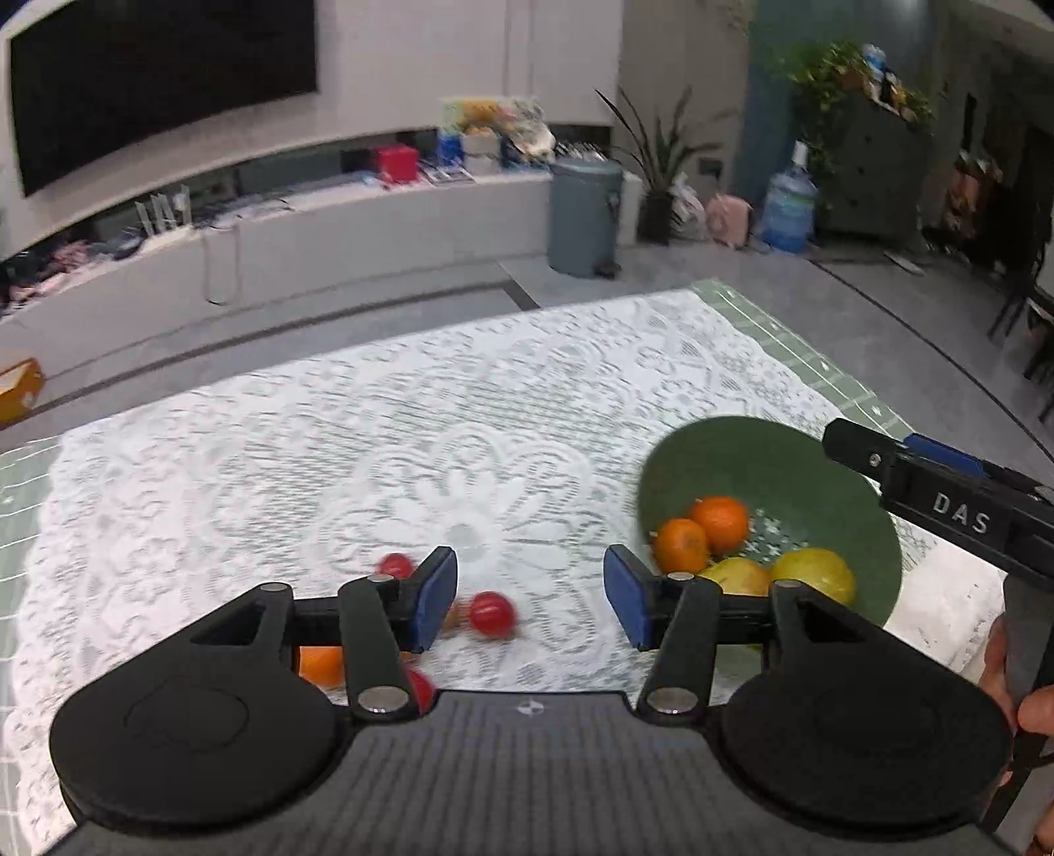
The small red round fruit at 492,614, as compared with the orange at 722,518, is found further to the left in the image.
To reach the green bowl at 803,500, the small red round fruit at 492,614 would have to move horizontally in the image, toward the right.
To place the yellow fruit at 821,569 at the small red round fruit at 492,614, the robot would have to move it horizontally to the left in the image.
